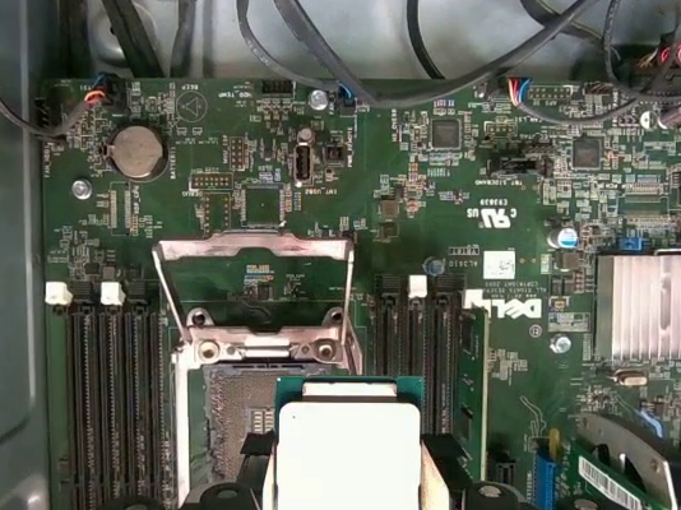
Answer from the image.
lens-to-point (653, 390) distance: 0.218 m
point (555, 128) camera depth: 0.212 m
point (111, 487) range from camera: 0.204 m
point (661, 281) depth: 0.207 m
